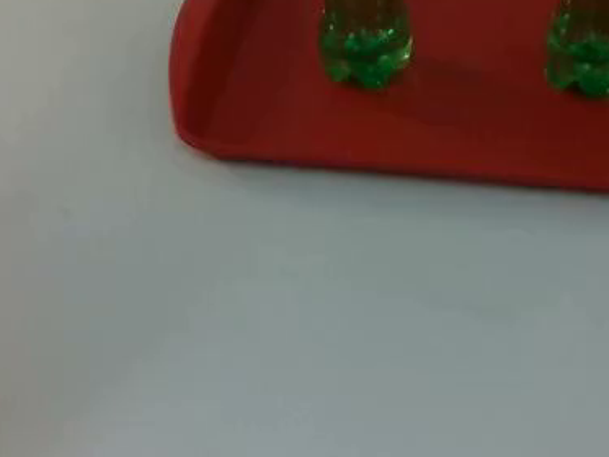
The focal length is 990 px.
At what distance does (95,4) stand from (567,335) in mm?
432

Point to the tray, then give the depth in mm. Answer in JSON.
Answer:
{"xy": [488, 119], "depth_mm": 624}

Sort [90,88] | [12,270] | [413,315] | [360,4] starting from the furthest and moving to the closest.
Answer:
[90,88] > [360,4] > [12,270] > [413,315]

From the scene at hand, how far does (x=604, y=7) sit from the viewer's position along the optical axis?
603 mm

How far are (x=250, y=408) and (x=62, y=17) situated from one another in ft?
1.24

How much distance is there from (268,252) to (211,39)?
0.596ft

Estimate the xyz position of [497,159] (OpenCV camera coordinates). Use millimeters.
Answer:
(115, -41, 597)

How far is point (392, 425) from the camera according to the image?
0.47 meters

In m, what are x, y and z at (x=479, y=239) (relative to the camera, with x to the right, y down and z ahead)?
(0.097, 0.006, 0.555)

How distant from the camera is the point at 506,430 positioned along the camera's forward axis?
46.2 cm

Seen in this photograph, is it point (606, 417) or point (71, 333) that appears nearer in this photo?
point (606, 417)

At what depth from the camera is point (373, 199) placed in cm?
58.2

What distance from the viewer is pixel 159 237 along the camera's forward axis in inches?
22.37

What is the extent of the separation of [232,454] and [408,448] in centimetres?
8.3

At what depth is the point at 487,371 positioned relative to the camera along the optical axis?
488mm

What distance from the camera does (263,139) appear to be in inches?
24.44

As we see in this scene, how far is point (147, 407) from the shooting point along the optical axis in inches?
19.02

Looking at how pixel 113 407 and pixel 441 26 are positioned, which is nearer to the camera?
pixel 113 407
